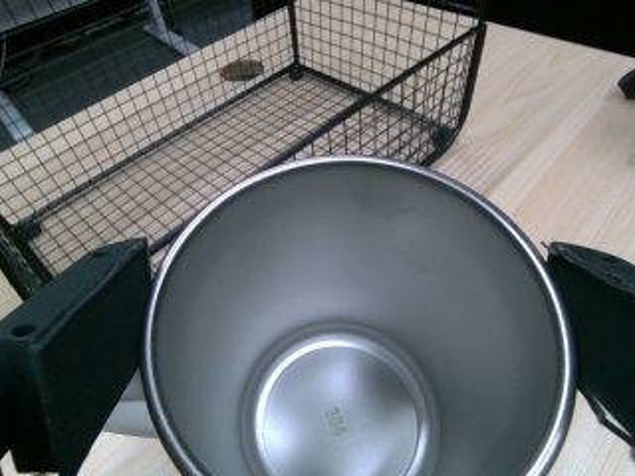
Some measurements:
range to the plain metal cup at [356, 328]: 5 inches.
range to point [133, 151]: 16 inches.
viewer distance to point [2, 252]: 7 inches.
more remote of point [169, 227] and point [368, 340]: Point [169, 227].
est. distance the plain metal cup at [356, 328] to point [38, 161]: 16 inches.
